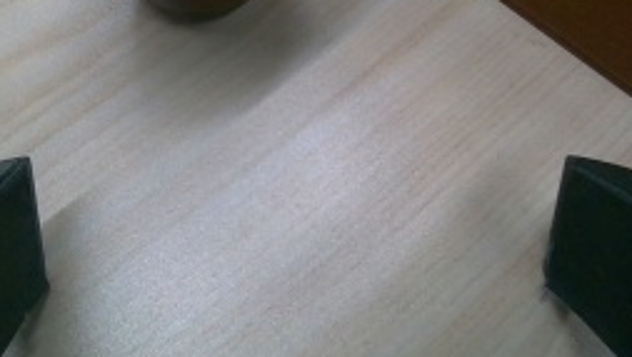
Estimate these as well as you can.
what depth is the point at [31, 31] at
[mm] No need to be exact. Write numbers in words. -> one hundred fifteen millimetres
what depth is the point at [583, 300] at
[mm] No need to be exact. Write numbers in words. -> eighty-eight millimetres
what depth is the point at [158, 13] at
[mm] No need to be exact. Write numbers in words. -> one hundred twenty-one millimetres
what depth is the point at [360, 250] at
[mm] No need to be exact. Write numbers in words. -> one hundred five millimetres
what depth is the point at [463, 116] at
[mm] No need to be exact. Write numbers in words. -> one hundred twenty millimetres
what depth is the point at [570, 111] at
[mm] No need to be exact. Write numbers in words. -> one hundred twenty-three millimetres
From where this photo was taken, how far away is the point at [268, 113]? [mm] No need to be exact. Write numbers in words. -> one hundred fourteen millimetres
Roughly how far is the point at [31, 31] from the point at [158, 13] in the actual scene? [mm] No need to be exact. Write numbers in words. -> twenty-nine millimetres
